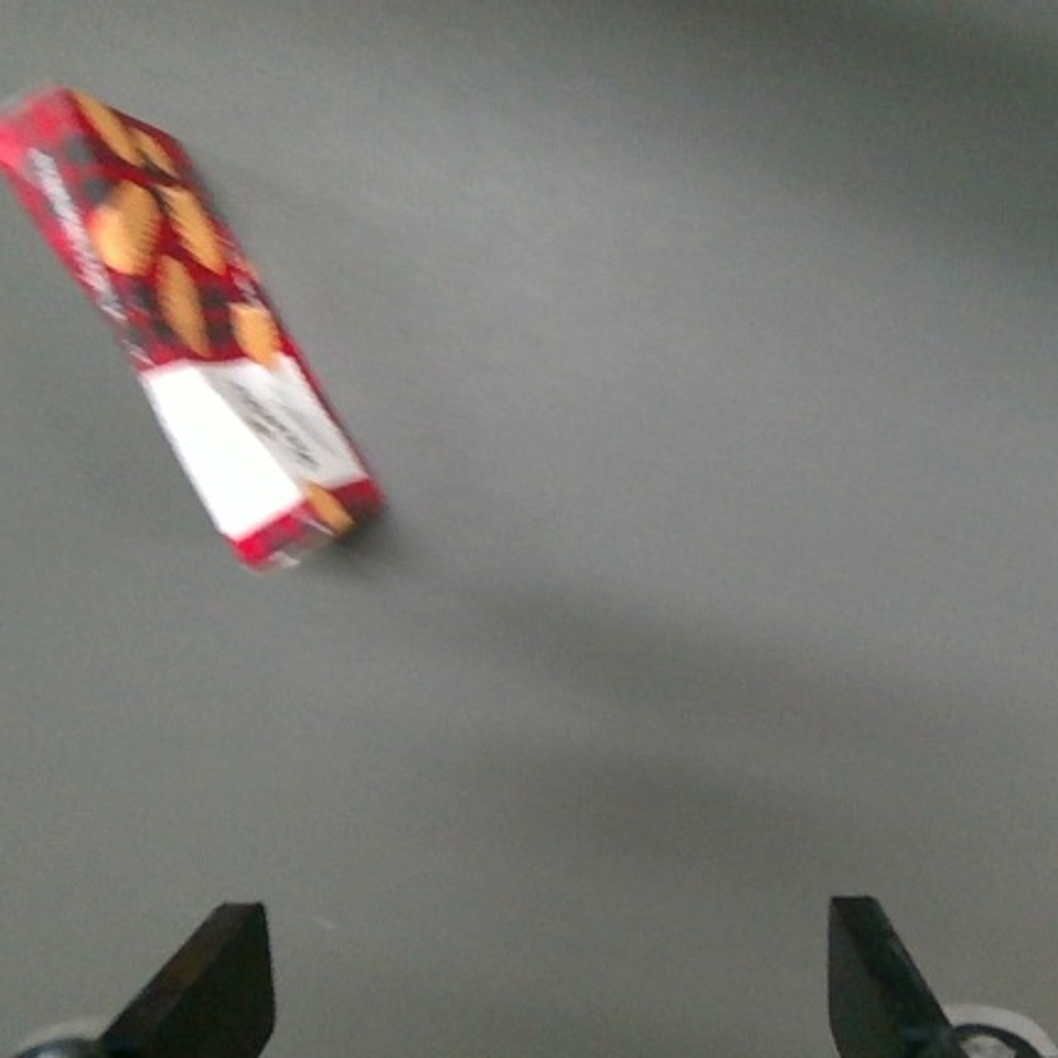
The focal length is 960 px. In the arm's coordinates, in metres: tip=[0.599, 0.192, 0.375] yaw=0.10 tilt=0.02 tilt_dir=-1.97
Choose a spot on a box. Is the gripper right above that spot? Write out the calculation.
Box: pixel (104, 183)
Spot straight below the gripper: (591, 576)
Offset right in the image: about -0.199 m
Offset up in the image: about 0.185 m
Image right, in the arm's axes = (cos(yaw), sin(yaw)) = (cos(0.10), sin(0.10)) = (0.995, 0.100)
Image up, in the arm's axes = (-sin(yaw), cos(yaw)) = (-0.100, 0.995)
Move = offset right * image right + offset up * image up = -0.199 * (0.995, 0.100) + 0.185 * (-0.100, 0.995) = (-0.217, 0.164) m
New position = tip + move = (0.599, 0.192) + (-0.217, 0.164) = (0.382, 0.356) m
Distance to move = sqrt((-0.217)^2 + 0.164^2) = 0.272 m
Lined up (within 0.02 m)? 0.272 >= 0.02, so no
